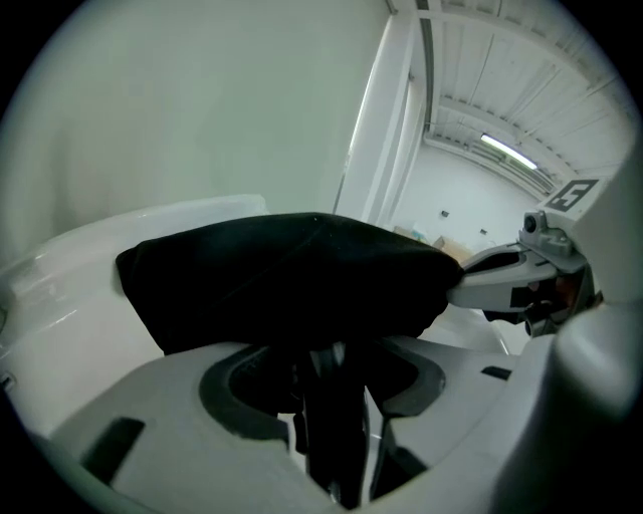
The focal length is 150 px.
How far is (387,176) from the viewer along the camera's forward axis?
1.409m

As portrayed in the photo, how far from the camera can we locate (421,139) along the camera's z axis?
8.076 ft

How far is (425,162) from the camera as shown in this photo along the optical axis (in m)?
2.647

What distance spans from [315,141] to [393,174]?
1361 millimetres

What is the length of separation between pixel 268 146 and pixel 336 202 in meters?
0.670

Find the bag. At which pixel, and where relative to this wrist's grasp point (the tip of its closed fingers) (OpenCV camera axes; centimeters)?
(282, 282), offset (-3.1, -3.7, -2.0)

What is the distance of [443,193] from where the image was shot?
8.859 ft

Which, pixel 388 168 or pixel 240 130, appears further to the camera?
pixel 388 168

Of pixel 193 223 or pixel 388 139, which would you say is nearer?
pixel 193 223

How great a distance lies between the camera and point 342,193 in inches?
39.22

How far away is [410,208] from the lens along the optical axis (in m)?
3.148

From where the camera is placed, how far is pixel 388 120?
2.337 ft

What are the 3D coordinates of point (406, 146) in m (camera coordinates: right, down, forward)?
(0.998, -1.275, 1.397)

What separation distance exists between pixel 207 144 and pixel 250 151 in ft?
0.416

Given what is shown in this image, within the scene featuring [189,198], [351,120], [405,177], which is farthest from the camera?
[405,177]

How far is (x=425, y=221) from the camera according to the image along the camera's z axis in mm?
3092

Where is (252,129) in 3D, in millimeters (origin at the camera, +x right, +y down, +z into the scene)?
(-185, -348, 324)

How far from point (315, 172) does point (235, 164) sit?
16.09 inches

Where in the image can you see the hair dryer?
[333, 423]
